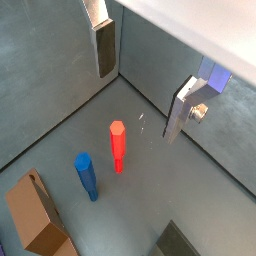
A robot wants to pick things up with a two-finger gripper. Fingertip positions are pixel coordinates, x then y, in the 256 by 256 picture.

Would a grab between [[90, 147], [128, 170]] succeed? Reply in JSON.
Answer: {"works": false, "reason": "slips"}

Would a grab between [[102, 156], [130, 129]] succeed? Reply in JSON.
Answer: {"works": true}

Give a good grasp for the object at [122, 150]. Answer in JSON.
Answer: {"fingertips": [[104, 144], [131, 142]]}

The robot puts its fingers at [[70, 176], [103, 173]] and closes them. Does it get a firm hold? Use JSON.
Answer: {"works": true}

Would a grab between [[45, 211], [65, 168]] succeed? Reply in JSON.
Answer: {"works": false, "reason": "misses"}

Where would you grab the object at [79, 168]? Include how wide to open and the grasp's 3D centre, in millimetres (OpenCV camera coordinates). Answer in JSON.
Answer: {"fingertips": [[72, 183], [100, 166]], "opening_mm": 44, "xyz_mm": [-56, 51, 232]}

